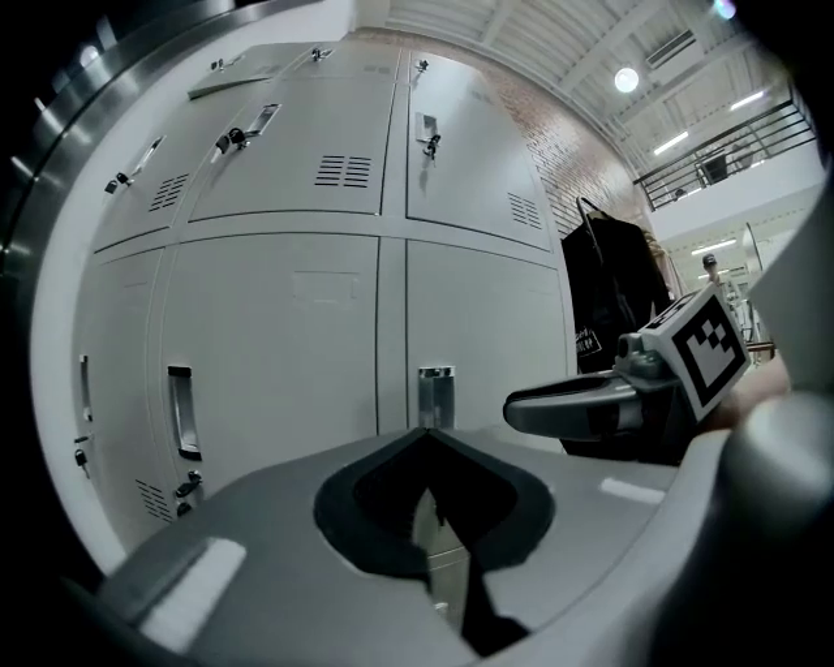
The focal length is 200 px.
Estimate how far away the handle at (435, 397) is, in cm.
22.2
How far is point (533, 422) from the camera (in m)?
0.139
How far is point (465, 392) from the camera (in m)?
0.218
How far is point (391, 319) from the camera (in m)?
0.205
